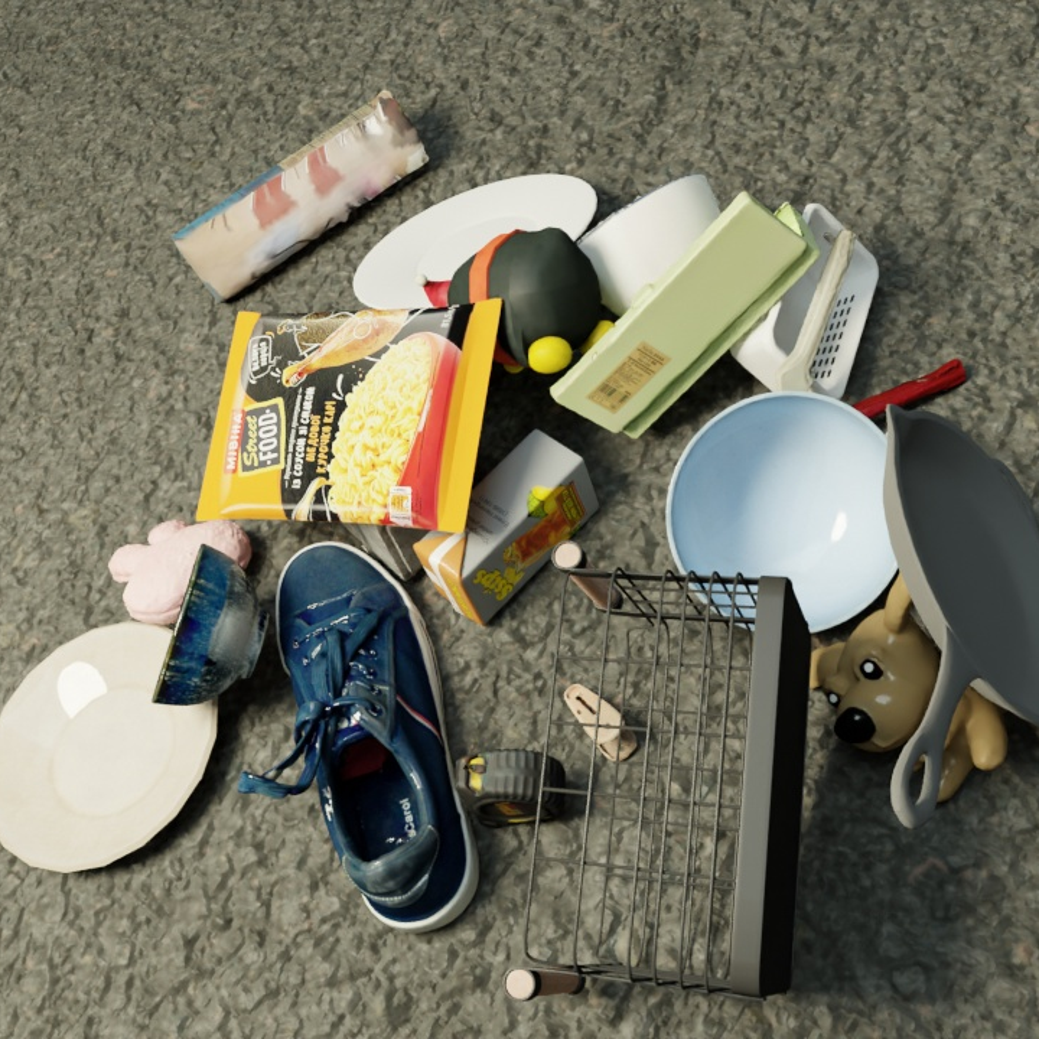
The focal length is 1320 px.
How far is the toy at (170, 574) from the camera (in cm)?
100.7
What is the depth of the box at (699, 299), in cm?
90.0
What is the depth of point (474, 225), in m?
1.065
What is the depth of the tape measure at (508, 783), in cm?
82.6
